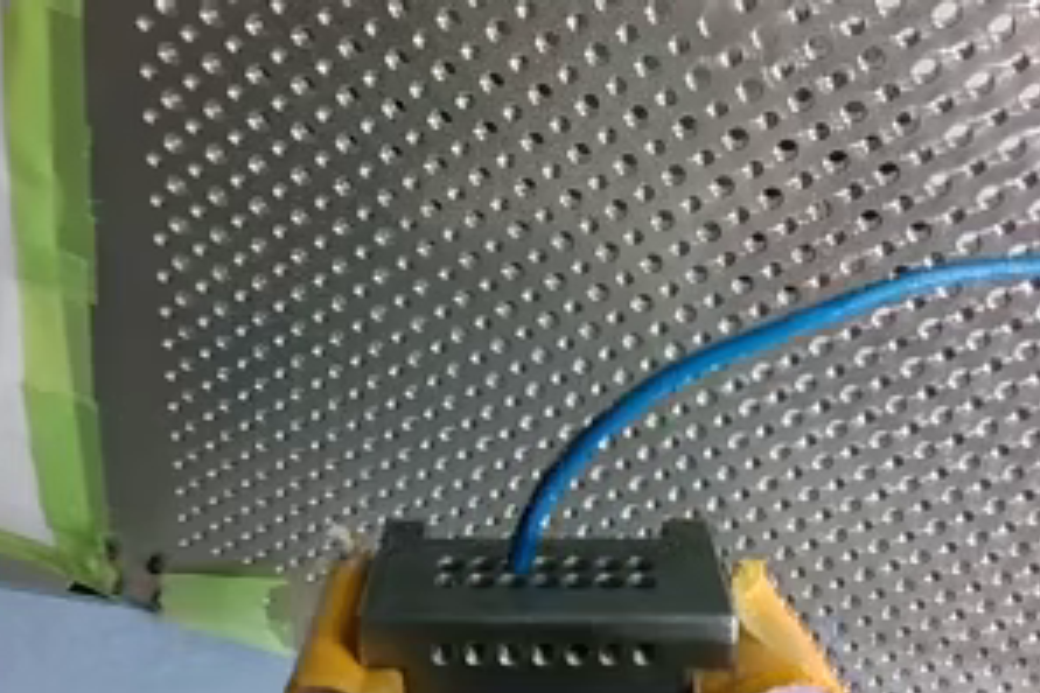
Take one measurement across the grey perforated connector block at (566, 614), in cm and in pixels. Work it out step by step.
True span ~ 4.0 cm
Edges: (362, 614), (733, 614)
Span in the image = 733 - 362 = 371 px
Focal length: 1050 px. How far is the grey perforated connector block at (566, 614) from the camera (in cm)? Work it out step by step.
Distance = focal length * true span / span in the image = 1050 * 4.0 / 371 = 11.3 cm
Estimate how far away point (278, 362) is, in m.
0.537
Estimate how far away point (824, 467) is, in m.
0.500
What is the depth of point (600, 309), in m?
0.477
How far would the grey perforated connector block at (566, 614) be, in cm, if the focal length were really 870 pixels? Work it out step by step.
Distance = focal length * true span / span in the image = 870 * 4.0 / 371 = 9.4 cm
